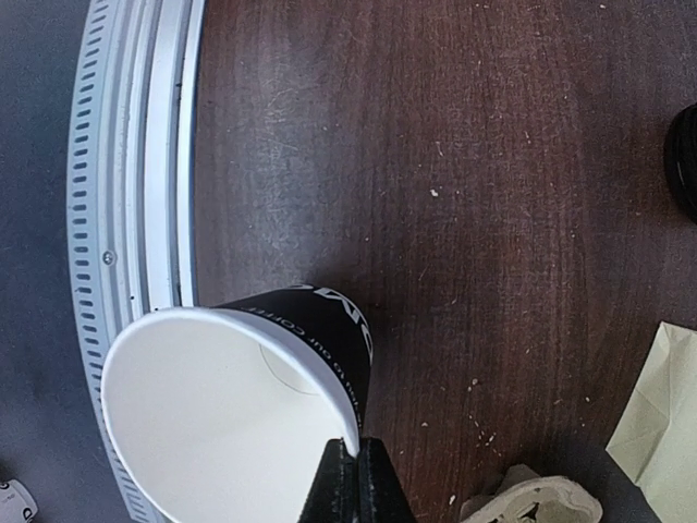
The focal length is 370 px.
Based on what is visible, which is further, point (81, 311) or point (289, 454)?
point (81, 311)

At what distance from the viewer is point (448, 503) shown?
0.768 ft

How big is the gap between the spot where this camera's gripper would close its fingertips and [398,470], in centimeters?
17.5

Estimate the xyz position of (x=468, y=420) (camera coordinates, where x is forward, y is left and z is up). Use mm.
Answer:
(225, -77, -108)

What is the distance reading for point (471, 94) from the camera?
0.202 metres

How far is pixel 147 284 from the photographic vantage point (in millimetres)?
238

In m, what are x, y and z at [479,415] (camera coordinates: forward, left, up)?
(0.224, -0.084, -0.105)

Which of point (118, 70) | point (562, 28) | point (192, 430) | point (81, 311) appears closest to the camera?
point (192, 430)

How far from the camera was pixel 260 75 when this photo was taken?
215 mm

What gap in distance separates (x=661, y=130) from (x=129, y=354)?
0.323 m

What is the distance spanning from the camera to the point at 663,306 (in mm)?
200

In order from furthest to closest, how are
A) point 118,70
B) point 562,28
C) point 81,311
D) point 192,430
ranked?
point 81,311 → point 118,70 → point 562,28 → point 192,430

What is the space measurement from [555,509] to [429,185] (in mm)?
262

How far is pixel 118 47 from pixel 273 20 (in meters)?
0.136

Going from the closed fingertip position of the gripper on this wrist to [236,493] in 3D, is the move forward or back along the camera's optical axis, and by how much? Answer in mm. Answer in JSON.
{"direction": "forward", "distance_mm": 23}

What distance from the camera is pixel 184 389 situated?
0.122 meters

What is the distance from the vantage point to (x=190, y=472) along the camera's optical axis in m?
0.113

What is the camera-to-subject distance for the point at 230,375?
0.470 feet

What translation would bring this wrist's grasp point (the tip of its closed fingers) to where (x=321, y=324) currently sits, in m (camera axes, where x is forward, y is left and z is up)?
(0.025, 0.012, 0.034)

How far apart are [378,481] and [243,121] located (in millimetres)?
216

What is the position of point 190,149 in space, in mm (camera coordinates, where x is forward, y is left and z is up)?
(225, 110, 73)

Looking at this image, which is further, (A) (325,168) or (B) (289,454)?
(A) (325,168)

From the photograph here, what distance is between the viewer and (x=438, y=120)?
0.206 meters

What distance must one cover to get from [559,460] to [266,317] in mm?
256

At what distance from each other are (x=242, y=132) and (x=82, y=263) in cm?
17.2

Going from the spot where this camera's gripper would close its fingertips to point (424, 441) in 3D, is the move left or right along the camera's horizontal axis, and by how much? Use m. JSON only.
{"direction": "right", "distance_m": 0.046}
